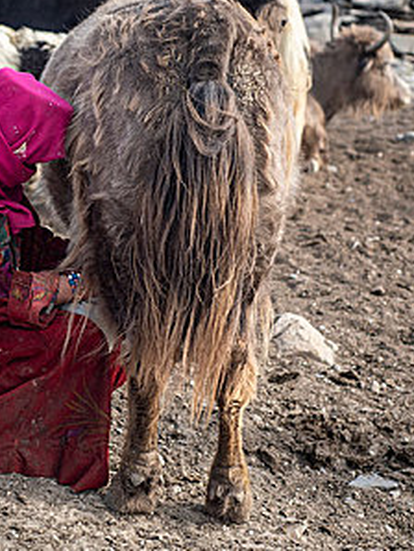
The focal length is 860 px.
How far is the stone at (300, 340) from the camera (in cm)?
358.2
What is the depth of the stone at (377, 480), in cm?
274.8
